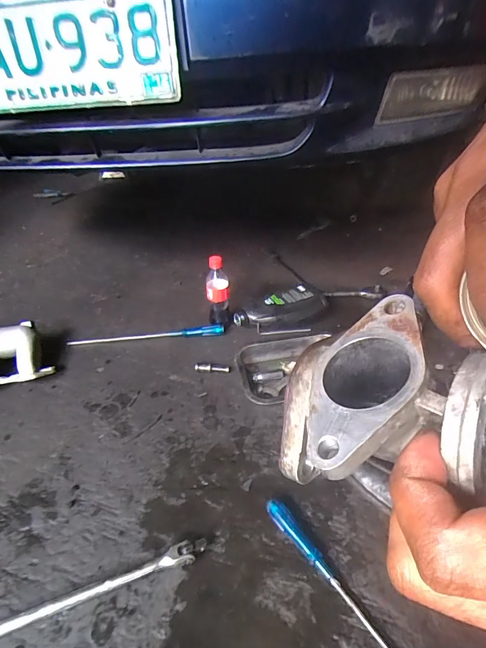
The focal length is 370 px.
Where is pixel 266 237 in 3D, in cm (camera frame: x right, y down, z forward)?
(9.7, -36.1, 153.4)

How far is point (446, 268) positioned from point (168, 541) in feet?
1.869

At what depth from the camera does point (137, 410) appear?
76.2cm

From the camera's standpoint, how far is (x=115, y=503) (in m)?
0.611

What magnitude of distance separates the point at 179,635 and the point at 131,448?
11.94 inches

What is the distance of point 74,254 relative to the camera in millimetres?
1325

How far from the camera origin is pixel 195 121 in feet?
1.965

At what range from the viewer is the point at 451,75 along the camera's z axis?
68.5 cm

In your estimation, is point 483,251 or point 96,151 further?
point 96,151

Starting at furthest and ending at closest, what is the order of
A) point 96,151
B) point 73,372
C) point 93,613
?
point 73,372 → point 96,151 → point 93,613

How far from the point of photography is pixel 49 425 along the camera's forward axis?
29.21 inches

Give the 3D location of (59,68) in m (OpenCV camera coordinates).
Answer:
(-0.281, -0.390, 0.567)

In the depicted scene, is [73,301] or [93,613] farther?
[73,301]

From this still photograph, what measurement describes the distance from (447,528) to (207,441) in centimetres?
61.6

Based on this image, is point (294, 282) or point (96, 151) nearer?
point (96, 151)

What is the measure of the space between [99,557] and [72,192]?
5.447 feet

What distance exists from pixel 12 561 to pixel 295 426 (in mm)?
599

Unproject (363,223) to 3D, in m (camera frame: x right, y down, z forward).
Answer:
(0.457, -0.383, 1.405)

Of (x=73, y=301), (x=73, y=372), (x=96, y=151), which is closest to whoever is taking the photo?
(x=96, y=151)

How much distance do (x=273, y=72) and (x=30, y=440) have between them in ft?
2.579

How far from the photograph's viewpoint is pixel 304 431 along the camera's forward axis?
0.180 m

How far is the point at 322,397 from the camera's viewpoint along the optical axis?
0.544 ft

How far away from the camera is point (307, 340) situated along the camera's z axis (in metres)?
0.867
